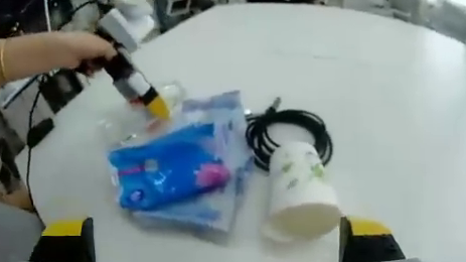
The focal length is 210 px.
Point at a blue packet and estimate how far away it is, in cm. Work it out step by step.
Location: (164, 171)
Opposite edges: (158, 138), (179, 200)
Size in pixels = √((179 − 158)² + (200 − 138)²) = 65 px
Physical size ≈ 7.4 cm
Depth = focal length × physical size ÷ size in pixels = 210 × 7.4 ÷ 65 = 23.9 cm
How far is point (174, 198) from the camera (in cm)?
21.7
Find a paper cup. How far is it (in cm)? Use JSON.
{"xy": [303, 211], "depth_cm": 14.0}
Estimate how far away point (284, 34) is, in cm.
55.6
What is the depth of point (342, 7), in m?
2.122
